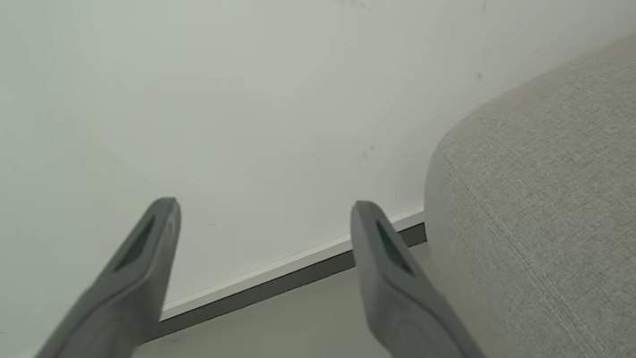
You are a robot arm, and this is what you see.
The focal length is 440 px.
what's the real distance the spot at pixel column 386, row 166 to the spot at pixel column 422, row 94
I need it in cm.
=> About 12.8 cm apart.
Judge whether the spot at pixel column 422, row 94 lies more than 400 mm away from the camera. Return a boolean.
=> true
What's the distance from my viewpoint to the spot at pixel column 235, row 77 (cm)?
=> Maybe 62.9 cm.
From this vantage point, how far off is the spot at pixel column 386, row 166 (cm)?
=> The depth is 72.6 cm.
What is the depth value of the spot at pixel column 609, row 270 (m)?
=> Roughly 0.244 m.
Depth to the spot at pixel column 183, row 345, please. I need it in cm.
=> The camera is 82.9 cm from the spot at pixel column 183, row 345.
